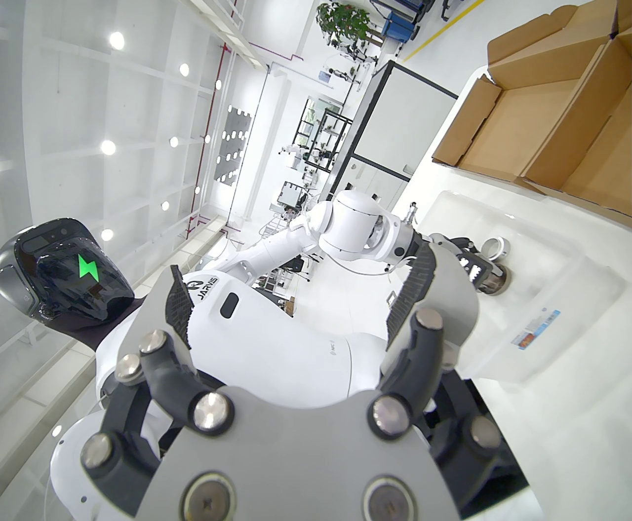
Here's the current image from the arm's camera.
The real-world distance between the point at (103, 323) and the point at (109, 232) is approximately sixteen feet.
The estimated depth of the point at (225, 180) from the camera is twenty-one feet.
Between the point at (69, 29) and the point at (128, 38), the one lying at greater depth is the point at (128, 38).
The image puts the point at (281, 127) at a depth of twenty feet.
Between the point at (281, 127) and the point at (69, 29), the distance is fourteen feet.
